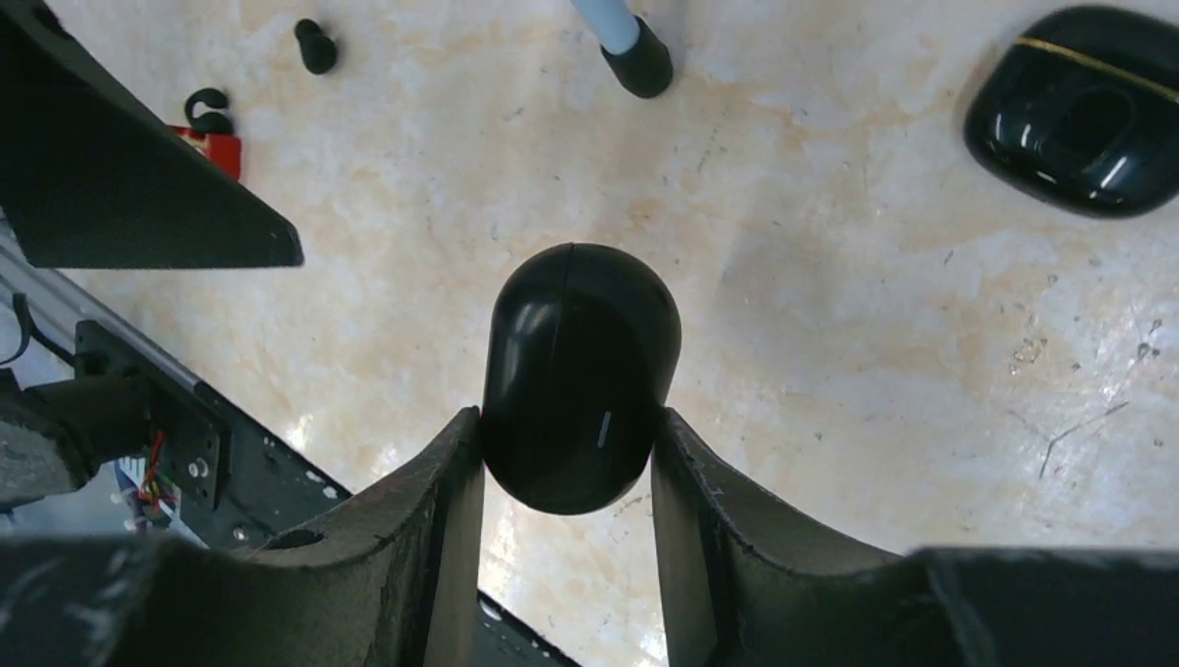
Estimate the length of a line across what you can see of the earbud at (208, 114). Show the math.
Actual span: about 2.6 cm
Edge pixels: (208, 88), (208, 132)
Span in the image = 132 - 88 = 44 px
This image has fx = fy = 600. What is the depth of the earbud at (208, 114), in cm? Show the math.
Depth = focal length * actual span / span in the image = 600 * 2.6 / 44 = 35.5 cm
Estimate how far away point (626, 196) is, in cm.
23.5
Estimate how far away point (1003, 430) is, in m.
0.185
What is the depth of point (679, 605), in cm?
11.4
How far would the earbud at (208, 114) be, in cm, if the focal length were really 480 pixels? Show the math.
Depth = focal length * actual span / span in the image = 480 * 2.6 / 44 = 28.4 cm
